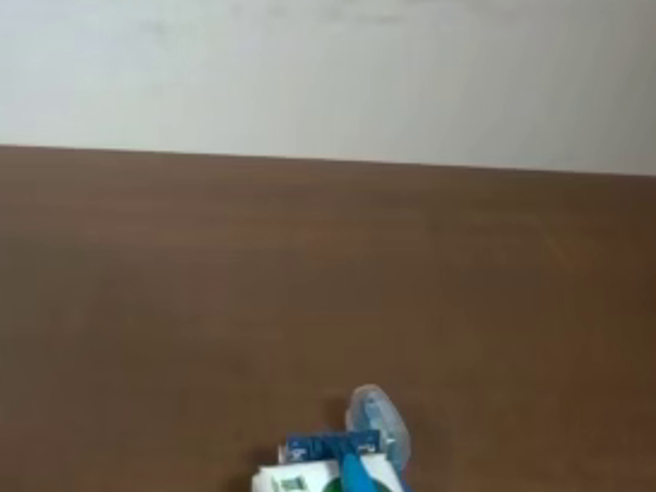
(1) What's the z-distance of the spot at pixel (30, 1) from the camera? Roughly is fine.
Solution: 55 centimetres.
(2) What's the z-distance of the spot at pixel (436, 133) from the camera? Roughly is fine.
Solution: 63 centimetres.
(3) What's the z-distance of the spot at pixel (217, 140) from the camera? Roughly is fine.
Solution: 62 centimetres.
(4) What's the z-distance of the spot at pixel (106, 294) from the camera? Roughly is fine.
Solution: 44 centimetres.
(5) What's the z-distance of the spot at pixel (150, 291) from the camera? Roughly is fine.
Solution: 44 centimetres.
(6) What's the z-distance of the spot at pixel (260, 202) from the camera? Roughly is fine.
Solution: 56 centimetres.
